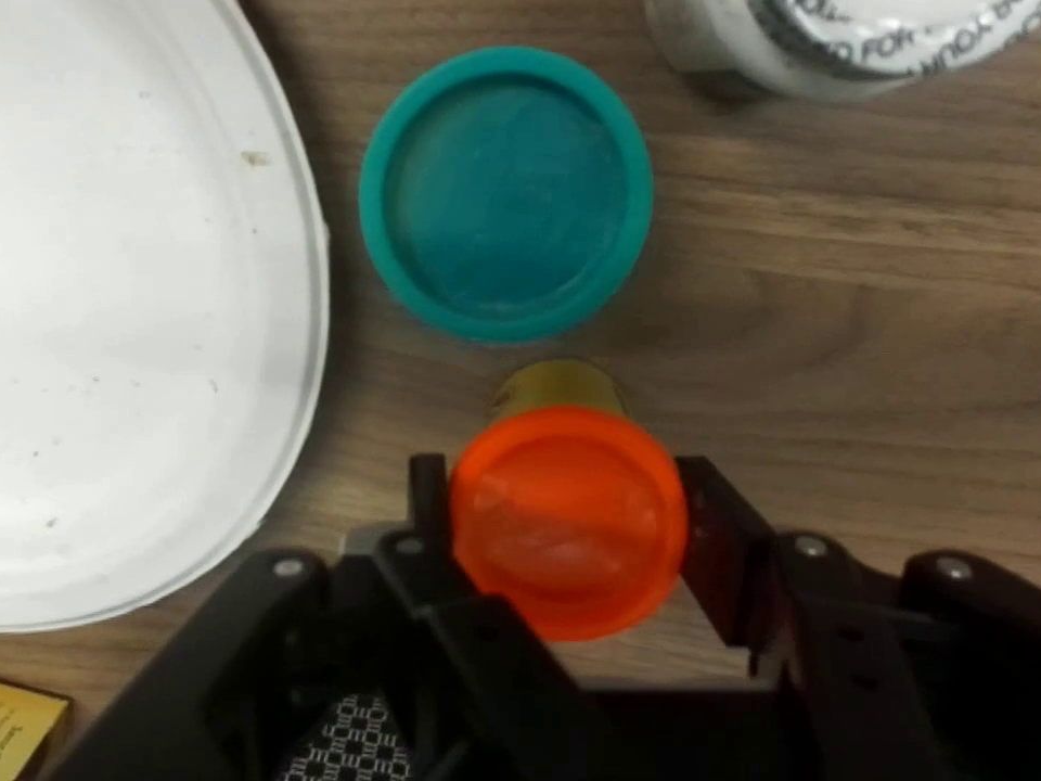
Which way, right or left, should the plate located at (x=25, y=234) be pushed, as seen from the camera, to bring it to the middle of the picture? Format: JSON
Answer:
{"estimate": "right"}
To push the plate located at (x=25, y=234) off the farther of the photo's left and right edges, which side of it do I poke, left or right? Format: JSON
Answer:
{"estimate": "left"}
